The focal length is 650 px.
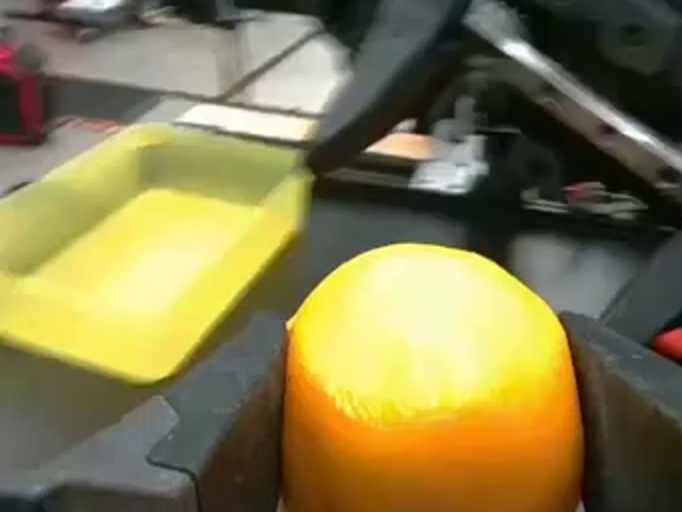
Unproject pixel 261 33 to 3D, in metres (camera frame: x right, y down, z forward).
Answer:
(-0.502, -1.408, 4.046)

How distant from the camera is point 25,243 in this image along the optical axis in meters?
0.524

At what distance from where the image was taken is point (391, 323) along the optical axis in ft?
0.295

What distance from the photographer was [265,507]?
92mm

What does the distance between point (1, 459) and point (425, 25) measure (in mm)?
358

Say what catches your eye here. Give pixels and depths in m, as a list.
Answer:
- lemon [433, 415]: 0.082 m

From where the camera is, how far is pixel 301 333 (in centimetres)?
9.6

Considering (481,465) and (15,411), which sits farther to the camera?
(15,411)

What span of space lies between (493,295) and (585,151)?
109 mm

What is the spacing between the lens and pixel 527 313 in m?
0.094

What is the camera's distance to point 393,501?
0.082 metres

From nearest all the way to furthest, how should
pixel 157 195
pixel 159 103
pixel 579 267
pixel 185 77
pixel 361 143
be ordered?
1. pixel 361 143
2. pixel 579 267
3. pixel 157 195
4. pixel 159 103
5. pixel 185 77

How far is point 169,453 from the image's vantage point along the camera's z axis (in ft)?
0.209

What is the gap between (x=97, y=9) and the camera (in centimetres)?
399.4

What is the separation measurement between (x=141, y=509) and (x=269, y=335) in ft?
0.147

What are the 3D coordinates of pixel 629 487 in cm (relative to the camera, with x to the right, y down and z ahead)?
(3.6, 2.9, 8.1)

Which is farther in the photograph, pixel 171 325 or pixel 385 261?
pixel 171 325

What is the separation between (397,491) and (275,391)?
0.022m
